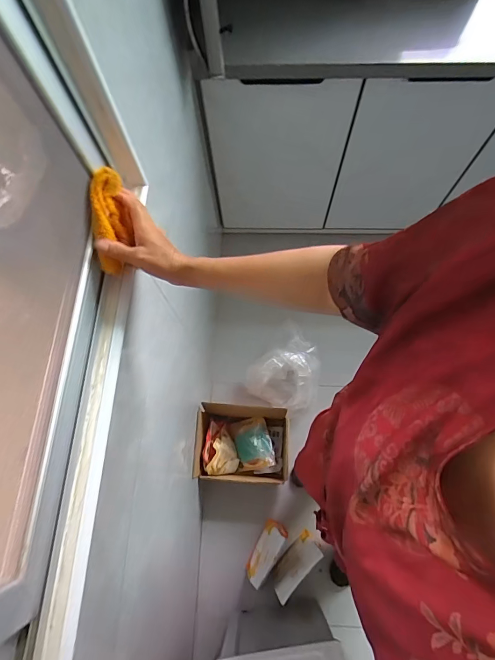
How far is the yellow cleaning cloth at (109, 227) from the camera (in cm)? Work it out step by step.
Edge pixels: (98, 168), (121, 272)
Physical span ≈ 15.0 cm
Apparent span = √((121 − 98)² + (272 − 168)²) = 107 px
Focal length ≈ 360 px
Depth = focal length × physical span ÷ apparent span = 360 × 15.0 ÷ 107 = 50.5 cm
